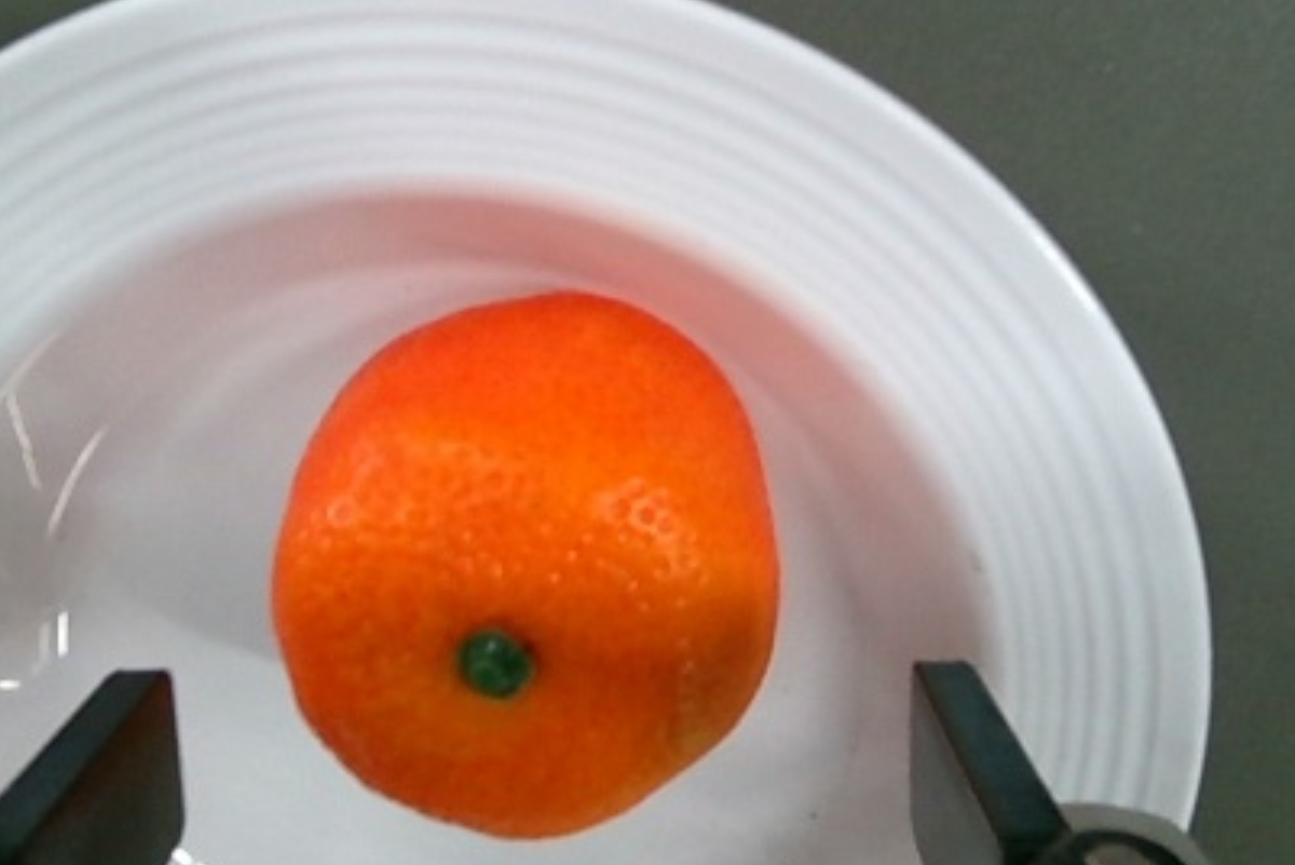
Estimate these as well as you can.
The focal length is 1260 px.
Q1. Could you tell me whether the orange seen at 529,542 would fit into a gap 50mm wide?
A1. no

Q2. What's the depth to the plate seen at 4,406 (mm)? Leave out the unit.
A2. 181

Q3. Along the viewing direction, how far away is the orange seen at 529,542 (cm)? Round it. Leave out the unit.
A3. 14

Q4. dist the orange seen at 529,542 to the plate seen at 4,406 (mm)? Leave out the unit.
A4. 88

